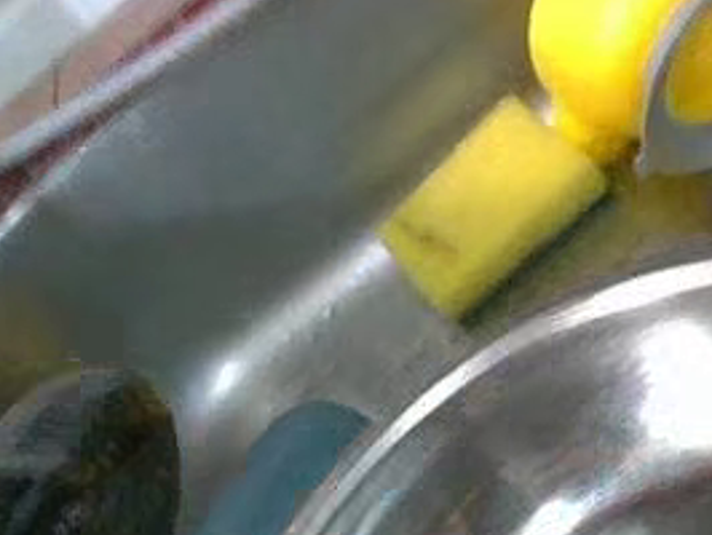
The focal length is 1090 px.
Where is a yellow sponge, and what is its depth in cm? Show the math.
Position in the image: (515, 185)
Opposite edges: (416, 283), (561, 138)
Span in the image = √((561 - 416)² + (283 - 138)²) = 205 px
Real span ≈ 8.6 cm
Distance = focal length · real span / span in the image = 1090 · 8.6 / 205 = 45.7 cm
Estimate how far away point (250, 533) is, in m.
0.356
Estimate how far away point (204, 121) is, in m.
0.456
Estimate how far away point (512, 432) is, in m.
0.175
